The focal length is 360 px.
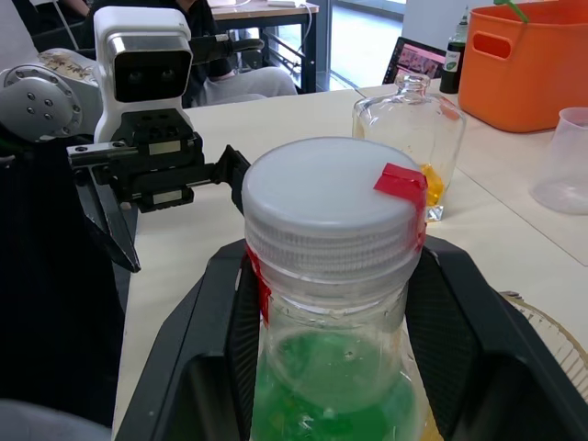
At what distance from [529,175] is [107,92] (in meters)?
0.469

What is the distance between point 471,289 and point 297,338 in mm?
38

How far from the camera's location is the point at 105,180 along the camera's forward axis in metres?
0.193

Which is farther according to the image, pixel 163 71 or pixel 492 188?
pixel 492 188

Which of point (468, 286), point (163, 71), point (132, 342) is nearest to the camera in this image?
point (468, 286)

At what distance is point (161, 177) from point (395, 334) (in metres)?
0.171

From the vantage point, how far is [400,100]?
0.321 m

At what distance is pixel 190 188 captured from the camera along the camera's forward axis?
22.7 cm

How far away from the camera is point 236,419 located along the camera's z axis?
64 mm

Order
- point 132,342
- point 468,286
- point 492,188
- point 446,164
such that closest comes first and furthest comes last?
point 468,286 → point 132,342 → point 446,164 → point 492,188

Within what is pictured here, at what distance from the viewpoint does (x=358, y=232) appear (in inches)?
2.42

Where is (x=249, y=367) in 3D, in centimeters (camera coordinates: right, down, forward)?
(-0.9, 2.8, 6.7)

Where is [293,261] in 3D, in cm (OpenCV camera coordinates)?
(0.0, 0.8, 6.6)

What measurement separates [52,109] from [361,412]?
27.9 cm

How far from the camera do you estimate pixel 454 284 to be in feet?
0.220

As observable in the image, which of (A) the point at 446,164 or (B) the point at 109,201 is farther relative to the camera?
(A) the point at 446,164

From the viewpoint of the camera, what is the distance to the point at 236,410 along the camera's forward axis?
6.3 centimetres

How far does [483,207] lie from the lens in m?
0.398

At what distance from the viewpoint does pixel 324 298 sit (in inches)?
2.75

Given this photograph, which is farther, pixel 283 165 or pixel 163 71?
pixel 163 71

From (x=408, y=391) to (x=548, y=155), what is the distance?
1.307 ft

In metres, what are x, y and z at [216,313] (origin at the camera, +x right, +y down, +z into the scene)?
(-0.014, 0.017, 0.063)
